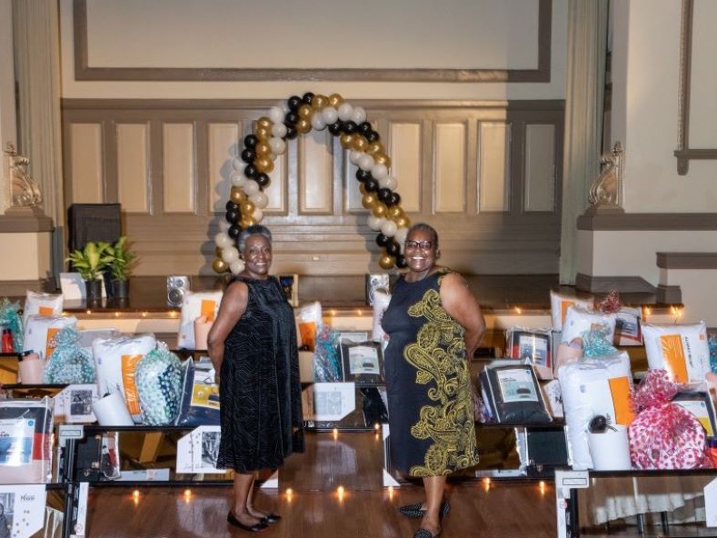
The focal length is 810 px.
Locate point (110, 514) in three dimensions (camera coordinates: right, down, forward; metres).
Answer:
(-1.01, 1.00, 3.26)

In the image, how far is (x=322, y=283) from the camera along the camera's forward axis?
8.93 metres

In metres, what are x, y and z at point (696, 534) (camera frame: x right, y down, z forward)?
(1.24, 0.97, 3.00)

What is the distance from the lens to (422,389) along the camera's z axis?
9.72ft

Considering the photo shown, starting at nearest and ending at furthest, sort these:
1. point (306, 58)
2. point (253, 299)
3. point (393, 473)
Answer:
point (253, 299) < point (393, 473) < point (306, 58)

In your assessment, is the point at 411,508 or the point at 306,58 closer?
the point at 411,508

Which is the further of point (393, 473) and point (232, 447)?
point (393, 473)

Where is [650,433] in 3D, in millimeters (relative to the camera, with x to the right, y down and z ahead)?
(1123, 636, 3154)

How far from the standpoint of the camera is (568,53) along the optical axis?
8.40 m

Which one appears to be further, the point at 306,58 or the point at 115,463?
the point at 306,58

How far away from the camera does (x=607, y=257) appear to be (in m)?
7.70

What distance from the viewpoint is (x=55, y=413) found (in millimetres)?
3770

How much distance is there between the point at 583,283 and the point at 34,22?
6.23 meters

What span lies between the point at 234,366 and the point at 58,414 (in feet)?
4.17

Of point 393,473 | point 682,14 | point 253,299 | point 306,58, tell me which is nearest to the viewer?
point 253,299

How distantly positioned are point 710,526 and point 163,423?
223cm

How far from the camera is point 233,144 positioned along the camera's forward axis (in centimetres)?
983

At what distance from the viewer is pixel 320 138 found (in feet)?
32.5

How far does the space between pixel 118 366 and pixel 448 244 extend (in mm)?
6765

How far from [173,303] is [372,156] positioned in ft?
10.2

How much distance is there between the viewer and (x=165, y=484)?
349 cm

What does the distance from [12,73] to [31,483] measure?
19.2 ft

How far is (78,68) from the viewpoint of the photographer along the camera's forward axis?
31.4ft
